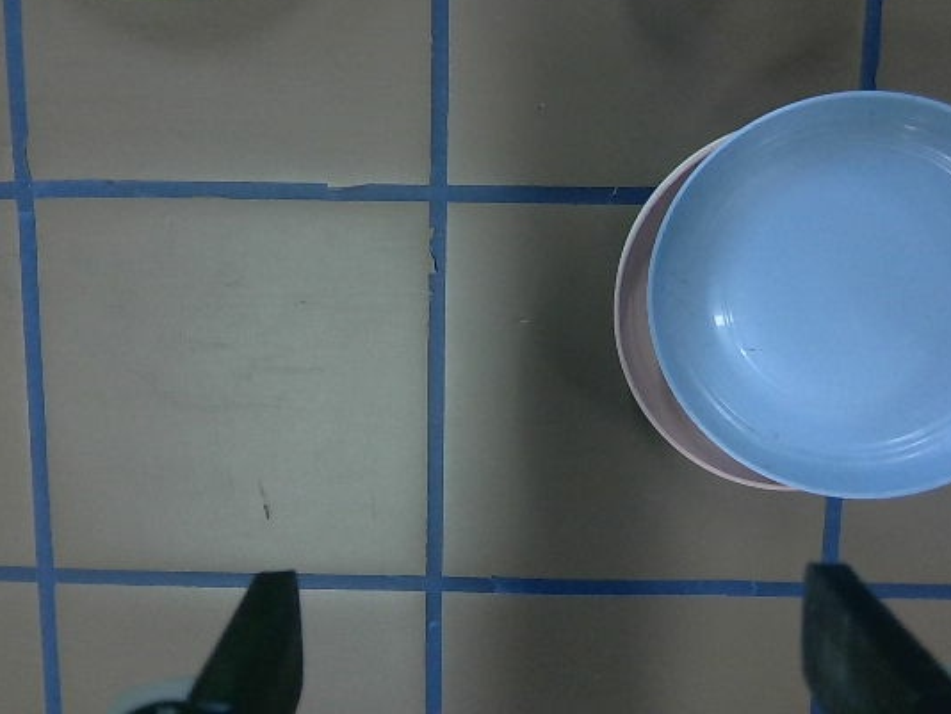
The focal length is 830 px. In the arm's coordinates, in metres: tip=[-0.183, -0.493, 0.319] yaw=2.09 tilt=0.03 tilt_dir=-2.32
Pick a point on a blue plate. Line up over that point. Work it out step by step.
Blue plate: pixel (846, 278)
Where the gripper would land: (512, 337)
Error right in the picture ≈ 0.171 m
Error up in the picture ≈ 0.036 m
Picture right, in the arm's axes = (cos(yaw), sin(yaw)) = (cos(2.09), sin(2.09)) = (-0.496, 0.868)
Picture up, in the arm's axes = (-sin(yaw), cos(yaw)) = (-0.868, -0.496)
Move = error right × picture right + error up × picture up = 0.171 × (-0.496, 0.868) + 0.036 × (-0.868, -0.496) = (-0.116, 0.131) m
Target = tip + move = (-0.183, -0.493) + (-0.116, 0.131) = (-0.299, -0.362) m
Distance to move = √((-0.116)² + 0.131²) = 0.175 m
Lined up already (within 0.02 m)? 0.175 ≥ 0.02, so no
